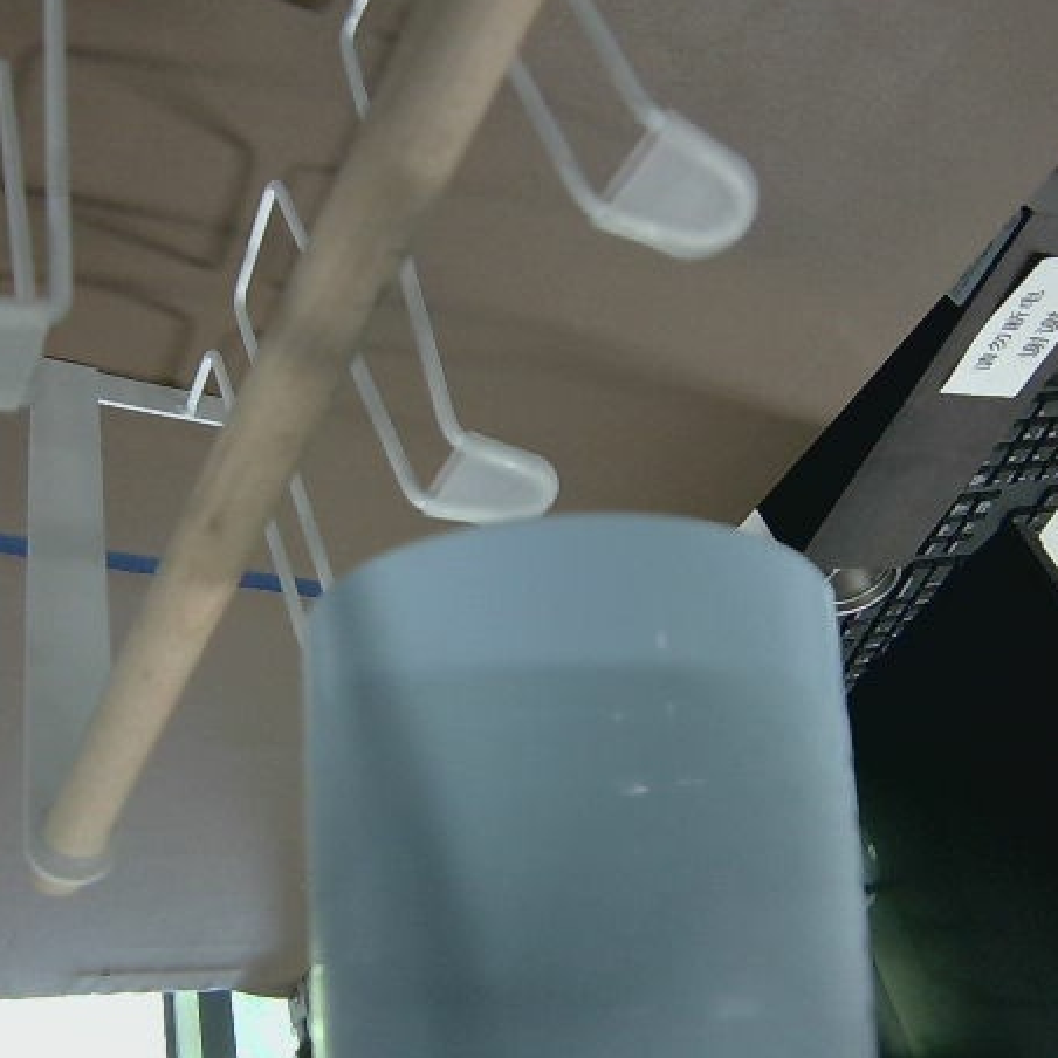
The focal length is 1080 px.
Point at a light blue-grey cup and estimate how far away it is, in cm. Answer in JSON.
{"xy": [586, 825], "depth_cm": 9.9}
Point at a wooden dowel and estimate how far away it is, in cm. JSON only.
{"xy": [476, 5], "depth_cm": 12.4}
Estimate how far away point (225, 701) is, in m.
0.500
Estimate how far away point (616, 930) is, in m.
0.096
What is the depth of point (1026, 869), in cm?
47.6
